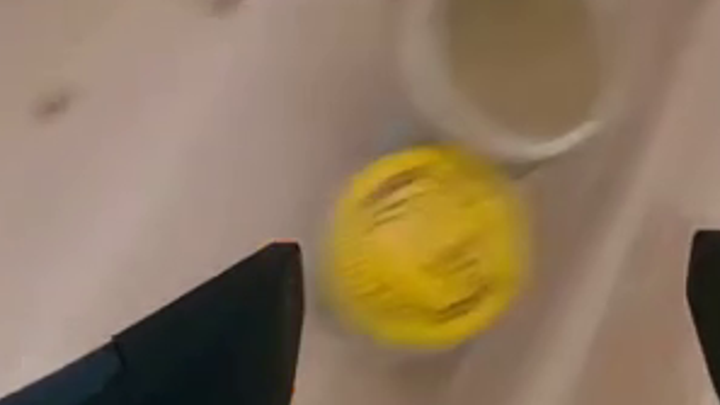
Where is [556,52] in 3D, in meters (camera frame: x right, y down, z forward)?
(0.051, -0.039, 0.197)

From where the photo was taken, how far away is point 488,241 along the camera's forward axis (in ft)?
0.62

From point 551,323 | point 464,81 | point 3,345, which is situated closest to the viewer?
point 464,81

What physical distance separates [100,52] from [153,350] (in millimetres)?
241

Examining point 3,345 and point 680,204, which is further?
point 680,204

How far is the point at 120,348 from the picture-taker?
0.08 metres

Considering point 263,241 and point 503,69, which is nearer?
point 503,69

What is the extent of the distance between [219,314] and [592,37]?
14.7 cm

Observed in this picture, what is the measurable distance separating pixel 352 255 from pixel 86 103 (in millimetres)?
150

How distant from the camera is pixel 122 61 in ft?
0.96

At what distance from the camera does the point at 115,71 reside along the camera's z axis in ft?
0.96

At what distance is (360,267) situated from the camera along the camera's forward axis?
0.19 meters

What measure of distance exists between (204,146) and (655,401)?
0.20 m

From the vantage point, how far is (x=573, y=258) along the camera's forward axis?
0.998 feet

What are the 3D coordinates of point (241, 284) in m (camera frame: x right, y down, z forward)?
(-0.013, 0.009, 0.091)

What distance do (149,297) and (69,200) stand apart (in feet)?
0.15

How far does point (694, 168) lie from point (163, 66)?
0.21 metres

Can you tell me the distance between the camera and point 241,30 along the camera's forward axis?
300 millimetres

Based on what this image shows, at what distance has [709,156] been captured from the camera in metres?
0.32

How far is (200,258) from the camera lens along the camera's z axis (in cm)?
28.9

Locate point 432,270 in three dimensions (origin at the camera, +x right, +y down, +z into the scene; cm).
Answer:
(1.7, 1.6, 18.6)

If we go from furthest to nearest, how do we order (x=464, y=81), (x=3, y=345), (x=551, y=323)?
(x=551, y=323)
(x=3, y=345)
(x=464, y=81)

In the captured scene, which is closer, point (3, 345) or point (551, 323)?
point (3, 345)
